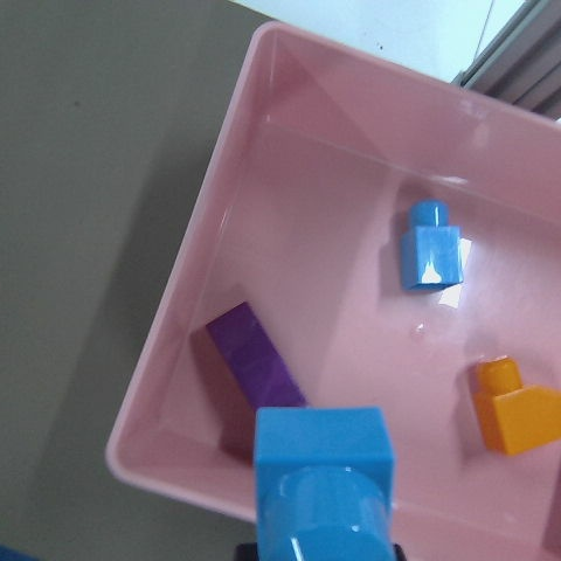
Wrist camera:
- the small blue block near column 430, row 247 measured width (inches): 1.6
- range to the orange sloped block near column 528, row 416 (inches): 13.7
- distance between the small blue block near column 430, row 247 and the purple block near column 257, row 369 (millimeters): 141
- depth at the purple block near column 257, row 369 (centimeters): 34.8
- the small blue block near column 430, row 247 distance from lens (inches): 14.4
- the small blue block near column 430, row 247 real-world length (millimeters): 62
